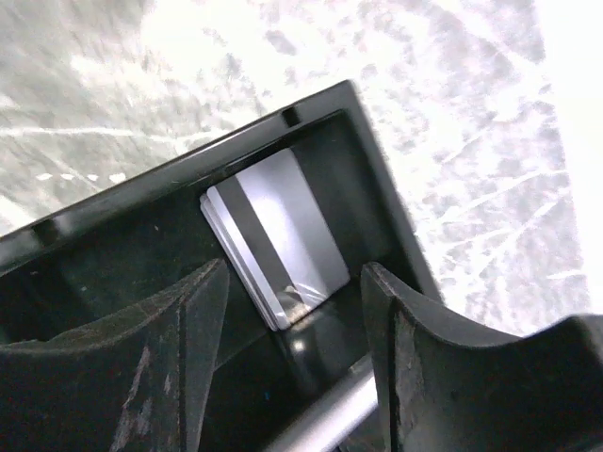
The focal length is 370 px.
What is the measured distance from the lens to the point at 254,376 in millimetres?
196

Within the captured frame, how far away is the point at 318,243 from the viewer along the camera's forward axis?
22.1 centimetres

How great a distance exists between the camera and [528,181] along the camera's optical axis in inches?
13.22

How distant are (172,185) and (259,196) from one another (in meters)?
0.08

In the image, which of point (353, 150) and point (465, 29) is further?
point (465, 29)

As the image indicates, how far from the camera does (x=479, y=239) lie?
12.15 inches

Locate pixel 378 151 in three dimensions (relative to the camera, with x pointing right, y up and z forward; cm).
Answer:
(3.0, 3.1, 16.1)

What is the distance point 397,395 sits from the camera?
0.09 metres

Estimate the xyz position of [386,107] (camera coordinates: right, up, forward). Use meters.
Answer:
(0.055, 0.082, 0.261)

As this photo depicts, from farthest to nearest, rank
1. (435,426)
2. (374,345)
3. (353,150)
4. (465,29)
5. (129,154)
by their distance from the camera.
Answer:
1. (465,29)
2. (129,154)
3. (353,150)
4. (374,345)
5. (435,426)

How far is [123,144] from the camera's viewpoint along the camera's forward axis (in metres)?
0.19

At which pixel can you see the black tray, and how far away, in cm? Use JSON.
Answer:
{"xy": [113, 245], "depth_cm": 18.2}

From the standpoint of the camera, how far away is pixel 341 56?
0.24 metres

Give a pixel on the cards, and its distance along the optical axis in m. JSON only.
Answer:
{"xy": [278, 235], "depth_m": 0.209}

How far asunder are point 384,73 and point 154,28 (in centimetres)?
15.0

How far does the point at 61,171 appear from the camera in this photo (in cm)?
17.5

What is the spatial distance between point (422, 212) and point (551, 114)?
18.8 centimetres

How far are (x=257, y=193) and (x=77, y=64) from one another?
106 mm

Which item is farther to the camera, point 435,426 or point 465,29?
point 465,29
